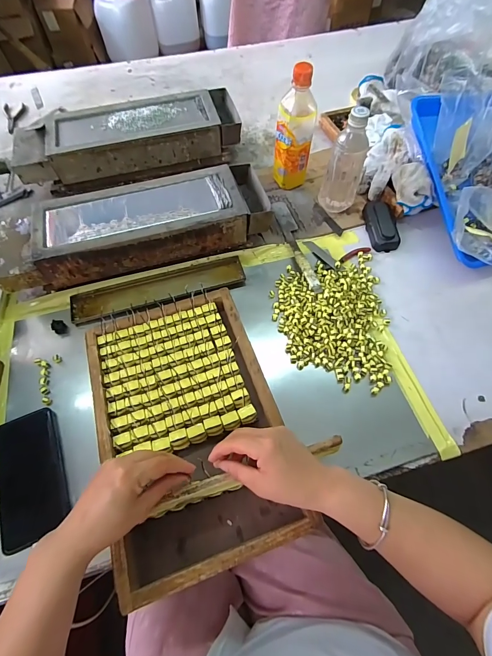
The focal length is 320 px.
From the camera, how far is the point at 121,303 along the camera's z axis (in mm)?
536

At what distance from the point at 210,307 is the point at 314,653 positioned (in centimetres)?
43.5

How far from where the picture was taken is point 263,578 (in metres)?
0.418

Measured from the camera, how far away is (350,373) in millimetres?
481

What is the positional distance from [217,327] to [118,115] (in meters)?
0.505

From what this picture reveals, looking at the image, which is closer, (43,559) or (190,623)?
(43,559)

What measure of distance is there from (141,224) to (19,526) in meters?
0.440

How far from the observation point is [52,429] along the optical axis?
1.466ft

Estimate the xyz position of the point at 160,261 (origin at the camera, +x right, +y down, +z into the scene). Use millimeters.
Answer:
(-149, -117, 554)

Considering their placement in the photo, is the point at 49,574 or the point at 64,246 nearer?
the point at 49,574

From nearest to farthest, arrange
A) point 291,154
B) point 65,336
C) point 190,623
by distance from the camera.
point 190,623 < point 65,336 < point 291,154

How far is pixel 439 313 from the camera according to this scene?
541 millimetres

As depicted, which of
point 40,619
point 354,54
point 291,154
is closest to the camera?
point 40,619

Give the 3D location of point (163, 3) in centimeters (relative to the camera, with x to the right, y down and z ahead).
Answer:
(-50.3, -197.4, 193.3)

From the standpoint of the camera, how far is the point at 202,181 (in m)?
0.553

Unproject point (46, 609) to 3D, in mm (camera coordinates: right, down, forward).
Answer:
(-167, 235, 265)

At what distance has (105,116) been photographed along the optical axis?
0.648m

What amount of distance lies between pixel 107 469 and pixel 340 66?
1262 mm

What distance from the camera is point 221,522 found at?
1.284ft

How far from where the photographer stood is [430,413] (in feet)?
1.492

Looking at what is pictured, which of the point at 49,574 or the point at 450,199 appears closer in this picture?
the point at 49,574

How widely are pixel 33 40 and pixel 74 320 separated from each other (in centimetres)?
223.4

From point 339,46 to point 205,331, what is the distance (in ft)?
3.496
